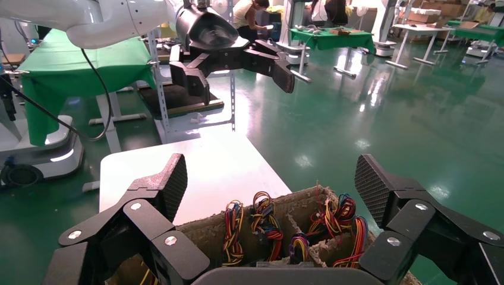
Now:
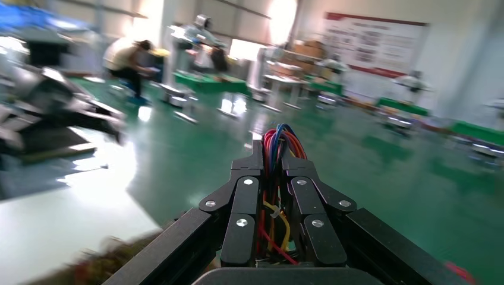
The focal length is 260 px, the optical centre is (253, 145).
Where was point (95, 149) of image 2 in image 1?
[223, 105]
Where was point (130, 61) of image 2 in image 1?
[248, 20]
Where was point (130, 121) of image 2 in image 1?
[248, 79]
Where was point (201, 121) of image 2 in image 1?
[314, 79]
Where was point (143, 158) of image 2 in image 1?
[259, 116]
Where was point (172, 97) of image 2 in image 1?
[285, 55]
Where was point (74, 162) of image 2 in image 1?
[206, 117]
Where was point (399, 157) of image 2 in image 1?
out of view
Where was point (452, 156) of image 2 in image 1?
out of view
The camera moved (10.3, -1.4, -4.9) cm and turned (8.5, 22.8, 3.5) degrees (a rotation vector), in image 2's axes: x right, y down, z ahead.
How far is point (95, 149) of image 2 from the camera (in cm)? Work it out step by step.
Same point in image 1: (223, 105)
Lens distortion: small
With the camera's turn undone = (223, 105) rotated by (-8.5, -22.8, -3.5) degrees = (106, 147)
Parallax in x = 106 - 95 = 11 px
Pixels from centre = 106 - 253 = -147 px
Depth = (focal length × move right - pixels from centre × move ahead) / parallax = (260 × 10.3 - (-147) × (-4.9)) / 11 = (2678 - 720.3) / 11 = 1957.7 / 11 = 178.0 cm
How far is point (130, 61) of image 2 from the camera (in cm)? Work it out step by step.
Same point in image 1: (248, 20)
Lens distortion: small
With the camera's turn undone = (248, 20) rotated by (-8.5, -22.8, -3.5) degrees = (134, 59)
Parallax in x = 134 - 130 = 4 px, too small to triangulate
Estimated depth ≈ 451.2 cm
